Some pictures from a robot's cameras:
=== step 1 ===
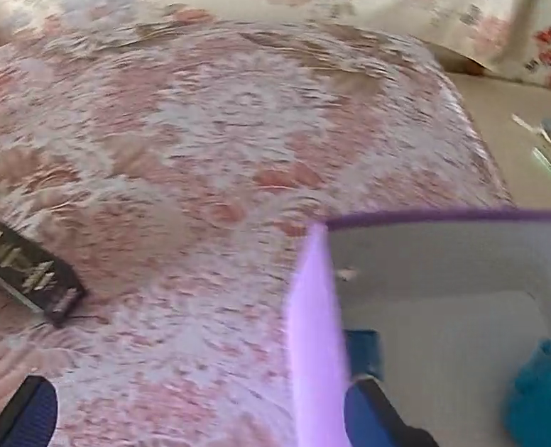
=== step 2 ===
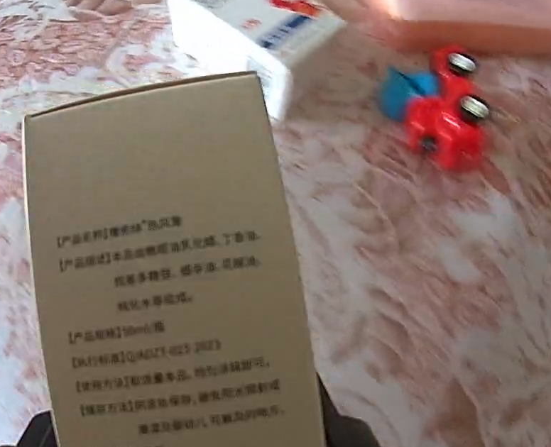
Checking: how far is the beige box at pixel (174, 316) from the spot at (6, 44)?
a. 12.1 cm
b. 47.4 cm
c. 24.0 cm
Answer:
c
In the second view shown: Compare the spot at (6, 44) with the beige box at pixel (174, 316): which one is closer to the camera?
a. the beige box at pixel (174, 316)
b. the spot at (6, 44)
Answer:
a
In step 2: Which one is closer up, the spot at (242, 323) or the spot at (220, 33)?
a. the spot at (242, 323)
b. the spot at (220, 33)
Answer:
a
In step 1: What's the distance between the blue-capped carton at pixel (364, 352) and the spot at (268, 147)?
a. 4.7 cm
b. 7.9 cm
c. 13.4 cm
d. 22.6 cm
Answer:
d
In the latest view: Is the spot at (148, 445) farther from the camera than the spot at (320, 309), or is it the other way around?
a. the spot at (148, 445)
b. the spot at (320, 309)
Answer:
b
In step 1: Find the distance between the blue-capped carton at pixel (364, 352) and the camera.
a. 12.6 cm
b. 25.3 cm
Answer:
b
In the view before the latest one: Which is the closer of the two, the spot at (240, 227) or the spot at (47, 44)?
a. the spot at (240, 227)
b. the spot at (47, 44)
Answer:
a
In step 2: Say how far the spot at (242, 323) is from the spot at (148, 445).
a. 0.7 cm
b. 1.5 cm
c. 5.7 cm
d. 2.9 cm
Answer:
d
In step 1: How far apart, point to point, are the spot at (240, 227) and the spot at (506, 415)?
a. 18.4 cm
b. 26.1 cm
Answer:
b
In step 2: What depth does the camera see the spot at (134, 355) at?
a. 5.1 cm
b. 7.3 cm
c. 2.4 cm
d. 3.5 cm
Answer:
b
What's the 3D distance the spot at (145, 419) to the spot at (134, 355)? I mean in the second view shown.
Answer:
1.2 cm
